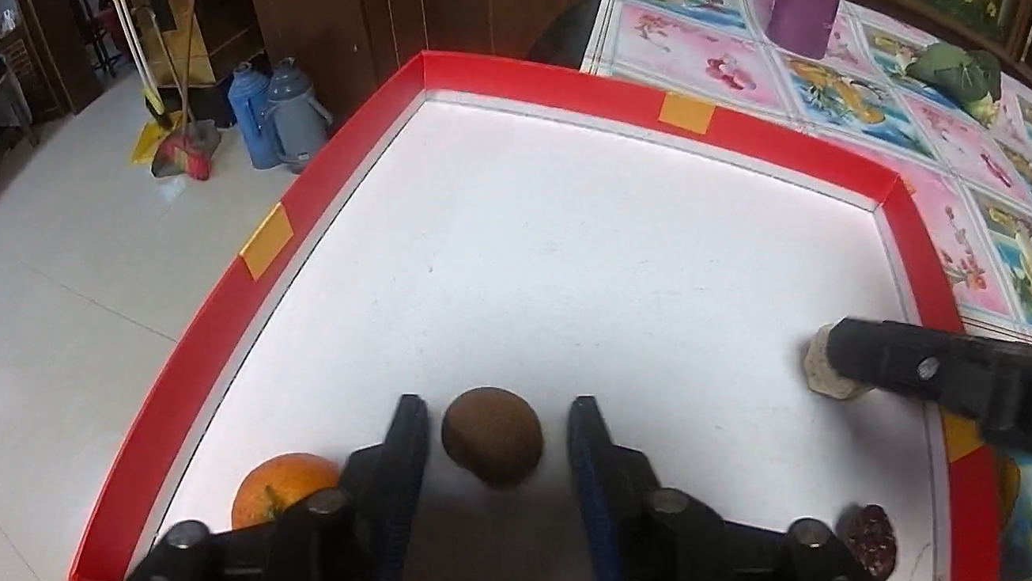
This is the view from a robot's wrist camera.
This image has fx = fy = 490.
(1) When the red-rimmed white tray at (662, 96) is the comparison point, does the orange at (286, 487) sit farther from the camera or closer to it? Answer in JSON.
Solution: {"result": "closer"}
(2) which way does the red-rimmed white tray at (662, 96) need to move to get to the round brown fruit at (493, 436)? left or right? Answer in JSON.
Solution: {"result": "left"}
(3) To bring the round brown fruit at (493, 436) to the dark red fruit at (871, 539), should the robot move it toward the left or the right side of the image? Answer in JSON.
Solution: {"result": "right"}
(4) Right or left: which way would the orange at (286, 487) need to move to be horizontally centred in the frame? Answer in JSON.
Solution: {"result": "right"}
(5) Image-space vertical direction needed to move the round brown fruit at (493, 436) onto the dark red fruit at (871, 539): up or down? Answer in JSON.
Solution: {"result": "down"}
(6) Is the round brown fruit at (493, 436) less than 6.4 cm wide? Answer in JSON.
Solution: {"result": true}
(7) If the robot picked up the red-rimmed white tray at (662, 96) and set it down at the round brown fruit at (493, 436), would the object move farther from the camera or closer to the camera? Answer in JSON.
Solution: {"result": "closer"}
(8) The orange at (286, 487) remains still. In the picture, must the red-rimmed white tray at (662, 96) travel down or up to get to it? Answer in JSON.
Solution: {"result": "down"}
